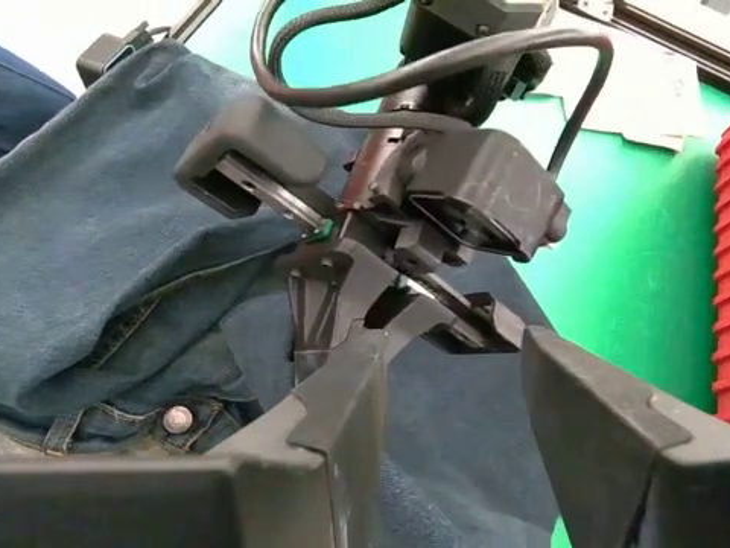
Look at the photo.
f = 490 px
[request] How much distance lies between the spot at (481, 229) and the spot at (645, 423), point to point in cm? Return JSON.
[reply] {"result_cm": 12.3}
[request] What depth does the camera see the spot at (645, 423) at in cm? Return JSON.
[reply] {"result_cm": 6.0}
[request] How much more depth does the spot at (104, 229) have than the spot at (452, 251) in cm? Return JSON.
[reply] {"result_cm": 11.6}
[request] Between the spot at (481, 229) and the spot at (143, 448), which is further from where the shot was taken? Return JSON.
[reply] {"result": "spot at (143, 448)"}
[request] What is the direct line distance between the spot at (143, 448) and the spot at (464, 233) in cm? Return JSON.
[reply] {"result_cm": 23.1}
